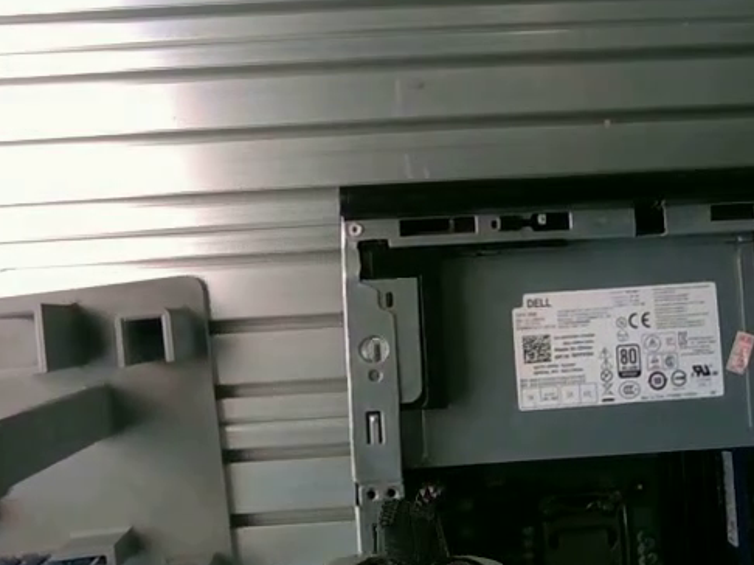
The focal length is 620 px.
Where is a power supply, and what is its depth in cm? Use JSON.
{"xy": [590, 356], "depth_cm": 22.5}
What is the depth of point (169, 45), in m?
0.382
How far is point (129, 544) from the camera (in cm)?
36.4
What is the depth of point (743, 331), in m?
0.227
